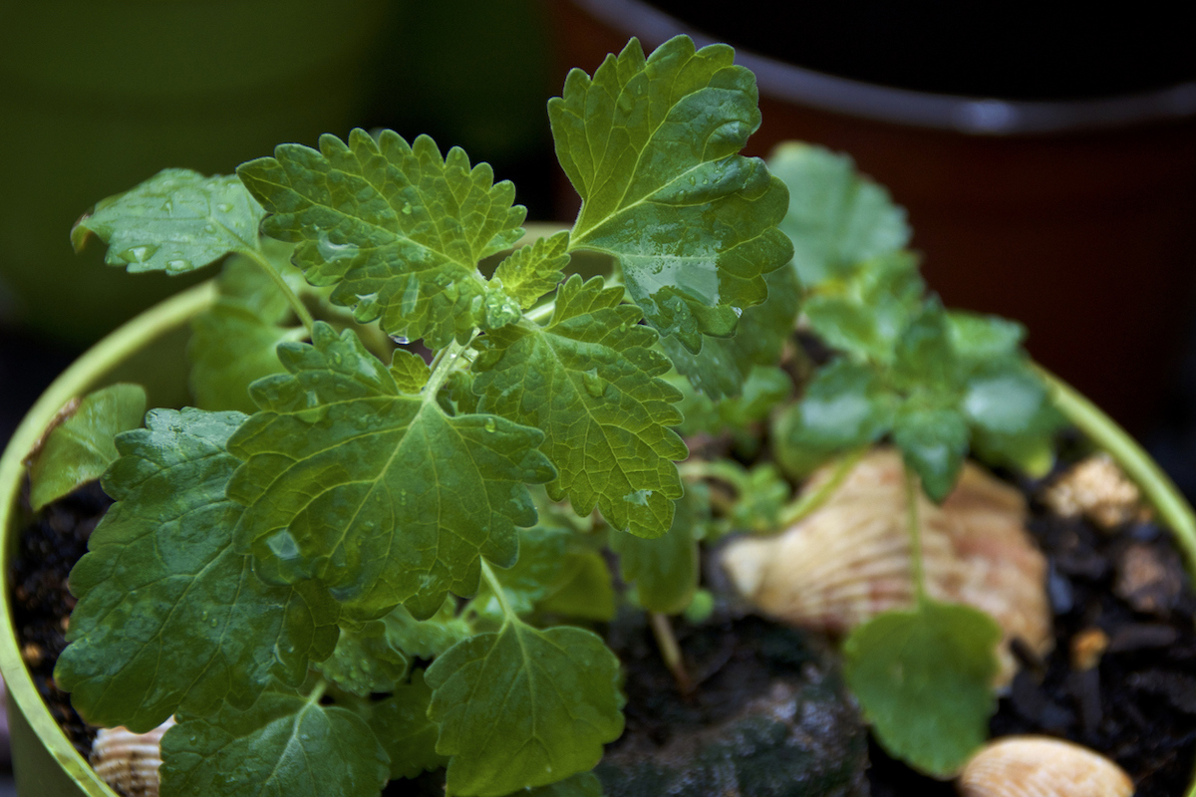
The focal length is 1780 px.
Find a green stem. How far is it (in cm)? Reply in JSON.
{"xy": [914, 533], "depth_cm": 33.1}
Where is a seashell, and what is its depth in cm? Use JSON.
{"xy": [878, 557], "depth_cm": 34.7}
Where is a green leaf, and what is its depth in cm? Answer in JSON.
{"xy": [377, 480], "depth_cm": 24.4}
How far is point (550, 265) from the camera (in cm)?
26.4
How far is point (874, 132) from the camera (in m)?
0.43
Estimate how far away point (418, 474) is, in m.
0.24
